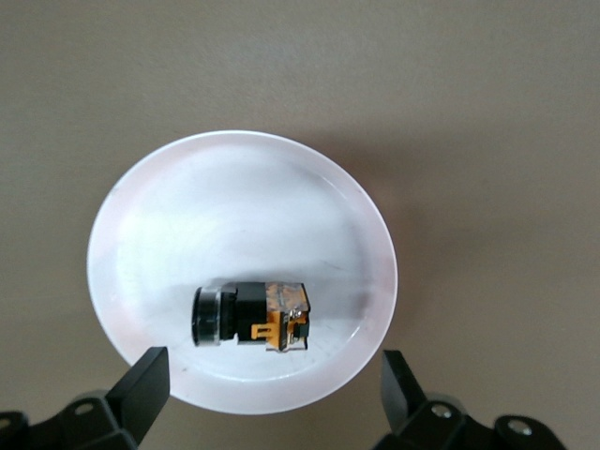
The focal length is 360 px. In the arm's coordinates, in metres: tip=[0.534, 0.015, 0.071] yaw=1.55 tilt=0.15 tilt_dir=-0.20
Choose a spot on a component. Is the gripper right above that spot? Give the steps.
Component: pixel (267, 313)
Spot straight below the gripper: (284, 313)
Offset right in the picture ≈ -0.010 m
Offset up in the picture ≈ 0.000 m
Picture right, in the arm's axes = (cos(yaw), sin(yaw)) = (cos(1.55), sin(1.55)) = (0.021, 1.000)
Picture up, in the arm's axes = (-sin(yaw), cos(yaw)) = (-1.000, 0.021)
Move = offset right × picture right + offset up × picture up = -0.010 × (0.021, 1.000) + 0.000 × (-1.000, 0.021) = (0.000, -0.010) m
New position = tip + move = (0.534, 0.015) + (0.000, -0.010) = (0.534, 0.005) m
Distance to move = √(0.000² + (-0.010)²) = 0.010 m
Lined up (within 0.02 m)? 0.010 < 0.02, so yes
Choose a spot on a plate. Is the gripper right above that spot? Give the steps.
Plate: pixel (219, 208)
Spot straight below the gripper: (284, 313)
Offset right in the picture ≈ -0.040 m
Offset up in the picture ≈ 0.054 m
Picture right, in the arm's axes = (cos(yaw), sin(yaw)) = (cos(1.55), sin(1.55)) = (0.021, 1.000)
Picture up, in the arm's axes = (-sin(yaw), cos(yaw)) = (-1.000, 0.021)
Move = offset right × picture right + offset up × picture up = -0.040 × (0.021, 1.000) + 0.054 × (-1.000, 0.021) = (-0.055, -0.039) m
New position = tip + move = (0.534, 0.015) + (-0.055, -0.039) = (0.479, -0.024) m
Distance to move = √((-0.055)² + (-0.039)²) = 0.067 m
Lined up (within 0.02 m)? 0.067 ≥ 0.02, so no
